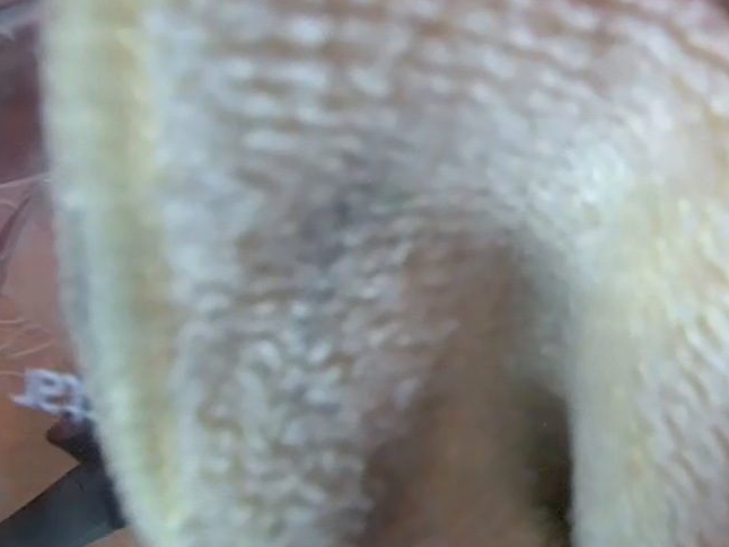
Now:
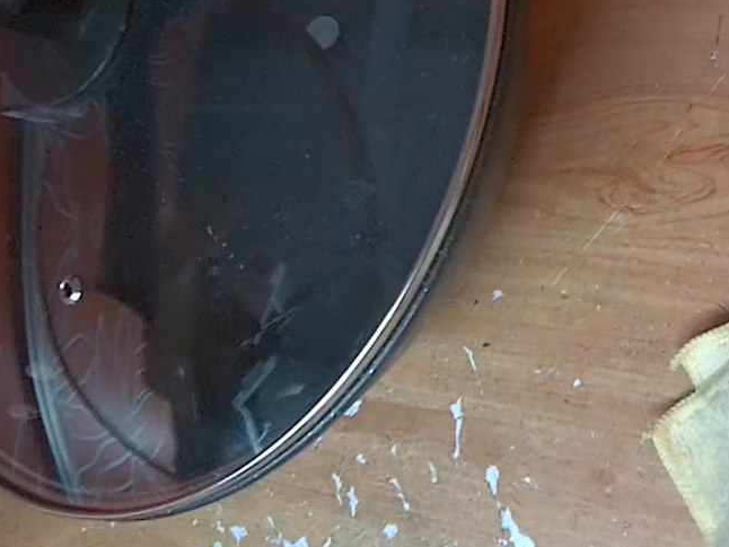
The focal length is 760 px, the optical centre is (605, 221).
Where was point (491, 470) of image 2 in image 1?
out of view
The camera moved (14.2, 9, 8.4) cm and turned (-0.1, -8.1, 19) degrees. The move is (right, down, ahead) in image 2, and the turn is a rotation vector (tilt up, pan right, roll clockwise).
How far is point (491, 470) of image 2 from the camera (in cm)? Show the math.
Match in image 1: out of view, so can't triangulate
Depth ≈ 29.7 cm
